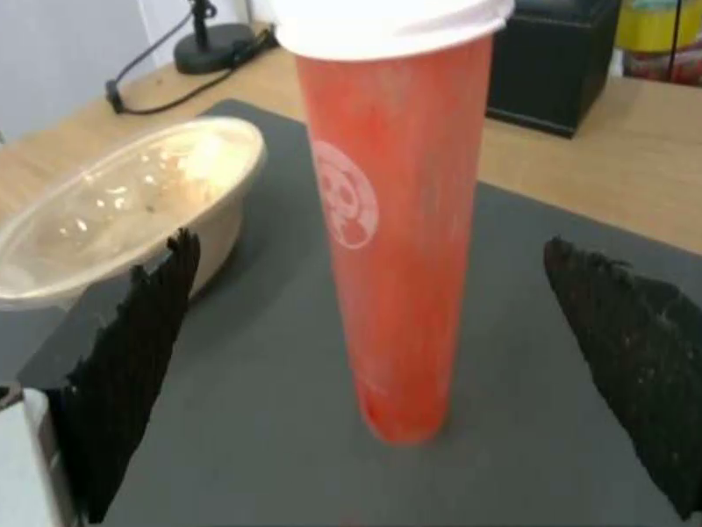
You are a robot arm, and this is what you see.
Input: Based on this photo, what's the distance between the red cup @ x=393, y=232 and the beige bowl @ x=120, y=205, in centimeters? Spell it out.
Output: twenty-nine centimetres
Input: For this image, determine the depth of the red cup @ x=393, y=232. Report lengths in centimeters. Spell it out.
Output: sixteen centimetres
Input: Of pixel x=337, y=383 and the beige bowl @ x=120, y=205, which lies nearer to the camera?
Output: pixel x=337, y=383
Input: Distance of pixel x=466, y=8 from the lens, in centimeters? Spell it out.
Output: twelve centimetres
Input: pixel x=32, y=27 vs pixel x=287, y=109, which is further away
Output: pixel x=32, y=27
